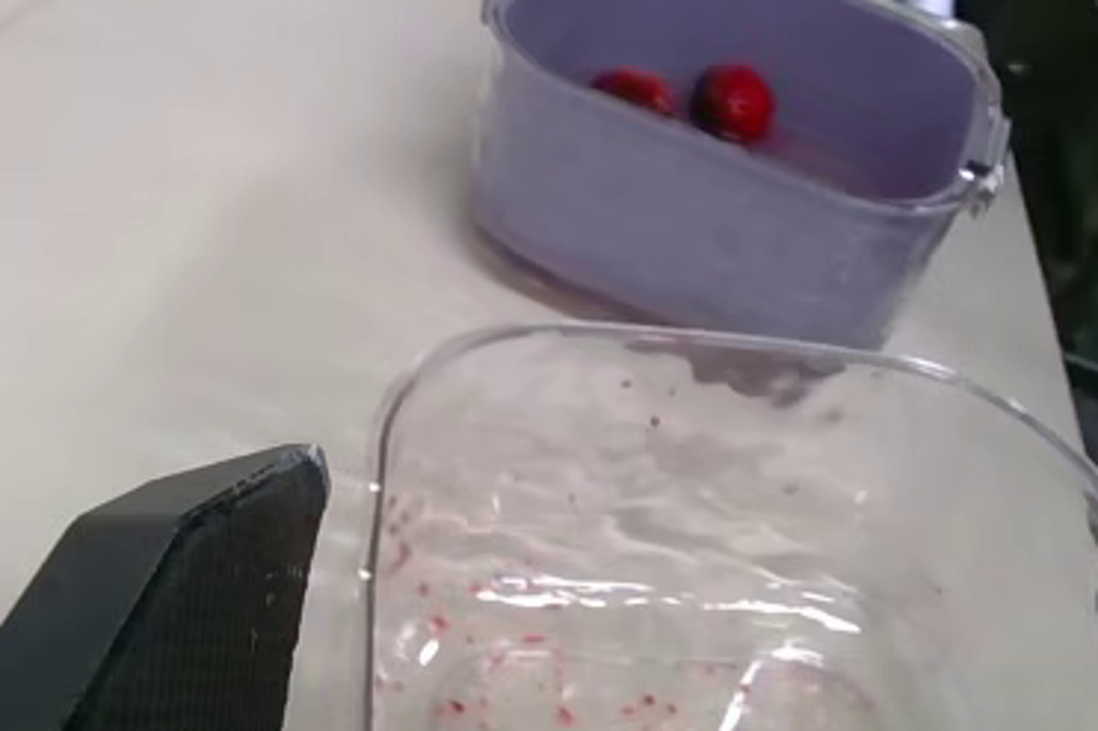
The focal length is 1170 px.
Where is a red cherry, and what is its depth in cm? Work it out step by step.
Pixel: (732, 108)
Edges: (694, 105), (773, 105)
Size in pixels = 773 - 694 = 79 px
Physical size ≈ 3.0 cm
Depth = focal length * physical size / size in pixels = 1170 * 3.0 / 79 = 44.4 cm
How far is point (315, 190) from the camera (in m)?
0.373
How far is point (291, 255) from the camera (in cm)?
34.7
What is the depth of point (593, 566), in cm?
28.3
